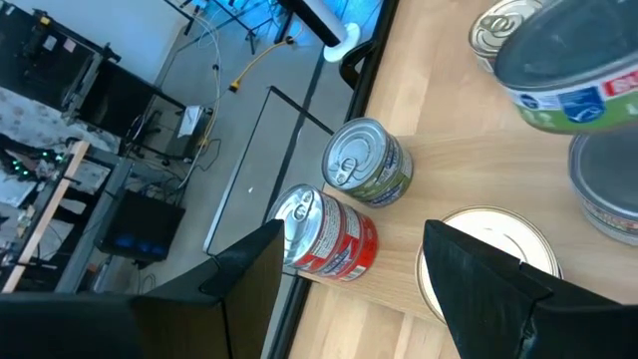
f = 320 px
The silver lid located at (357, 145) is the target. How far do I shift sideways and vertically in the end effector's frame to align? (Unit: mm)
Right by 28 mm, down by 27 mm

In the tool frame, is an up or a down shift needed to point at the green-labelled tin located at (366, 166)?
Down

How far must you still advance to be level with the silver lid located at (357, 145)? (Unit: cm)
Around 25.0 cm

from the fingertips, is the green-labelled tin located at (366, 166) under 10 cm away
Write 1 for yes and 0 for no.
0

